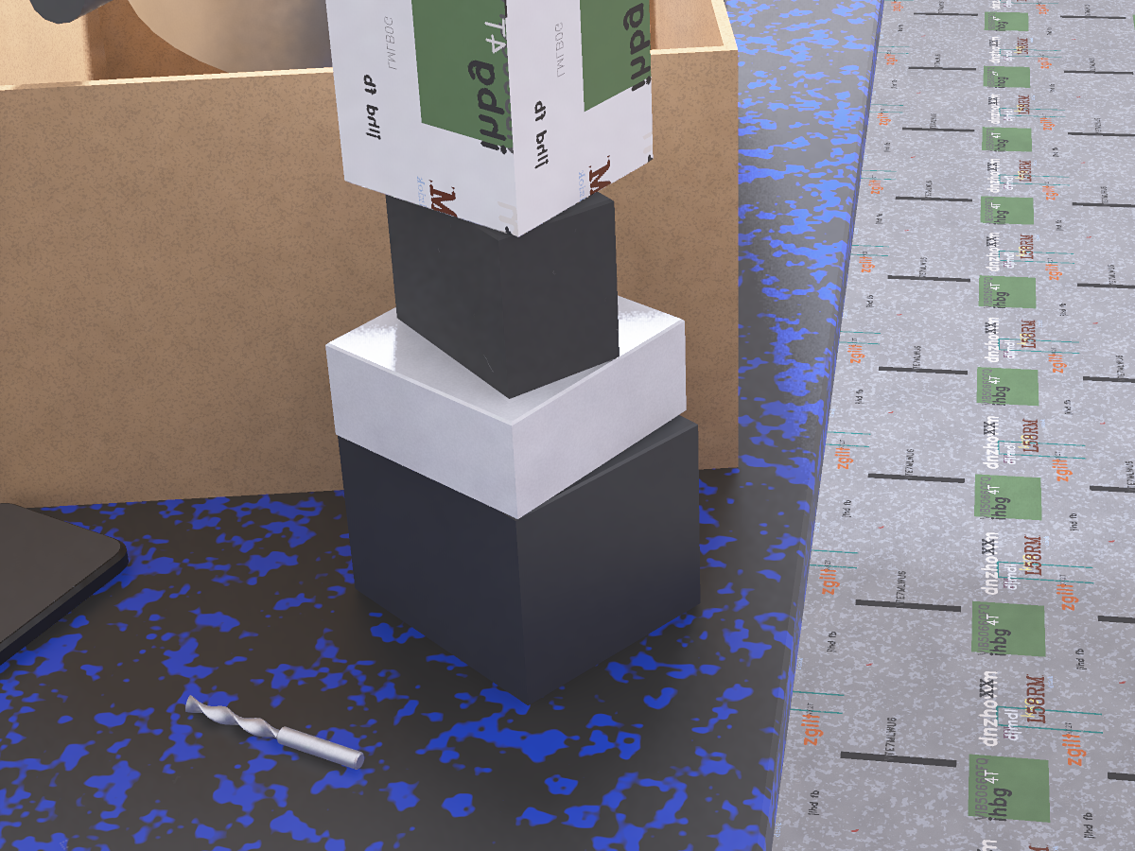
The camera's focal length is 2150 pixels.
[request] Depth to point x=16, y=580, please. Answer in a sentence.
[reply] I'd say 76.6 centimeters.
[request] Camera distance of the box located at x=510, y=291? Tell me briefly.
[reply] Roughly 64.1 centimeters.
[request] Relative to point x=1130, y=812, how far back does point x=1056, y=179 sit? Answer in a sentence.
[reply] My estimate is 110.0 centimeters.
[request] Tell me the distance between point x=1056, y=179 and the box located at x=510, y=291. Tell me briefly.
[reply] Approximately 244.1 centimeters.
